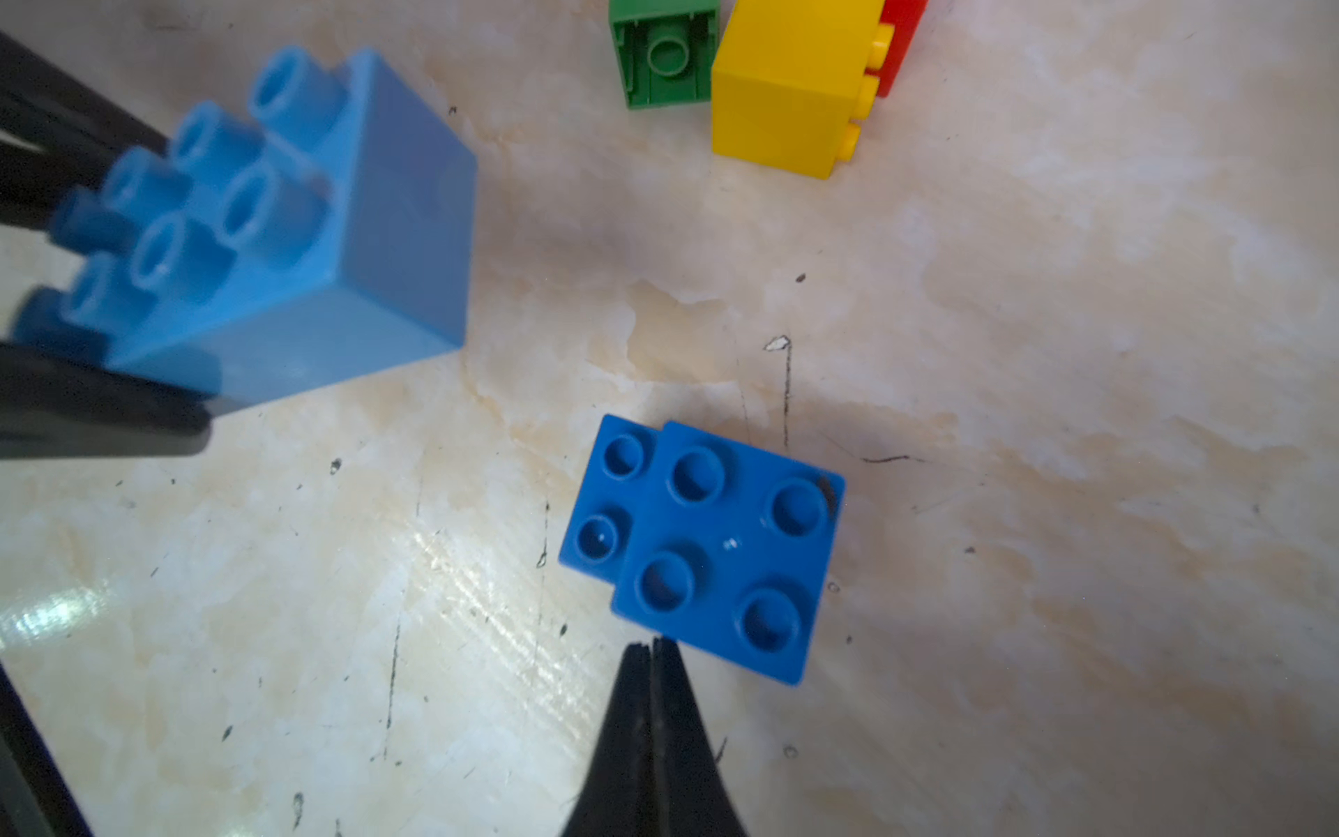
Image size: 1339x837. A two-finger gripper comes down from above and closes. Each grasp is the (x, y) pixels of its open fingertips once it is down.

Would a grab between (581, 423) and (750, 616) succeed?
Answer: No

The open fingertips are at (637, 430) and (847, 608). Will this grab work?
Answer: Yes

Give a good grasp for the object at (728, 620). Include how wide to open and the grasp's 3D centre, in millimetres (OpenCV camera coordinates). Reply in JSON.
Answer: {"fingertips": [[607, 495], [851, 582]], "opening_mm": 55, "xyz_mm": [16, 27, 103]}

